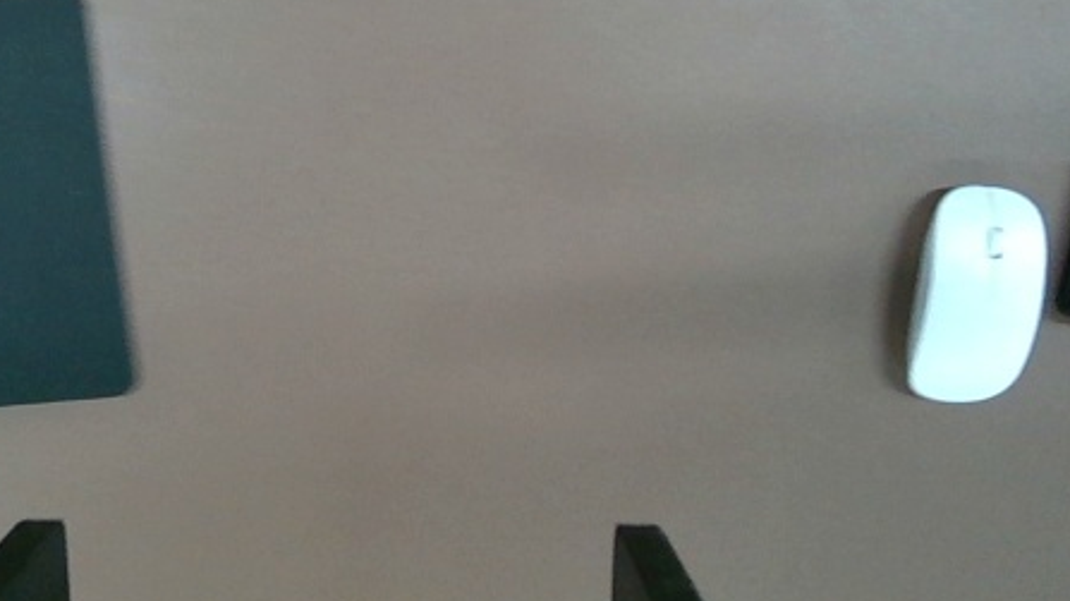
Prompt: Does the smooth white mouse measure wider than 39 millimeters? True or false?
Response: true

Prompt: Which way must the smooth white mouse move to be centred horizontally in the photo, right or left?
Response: left

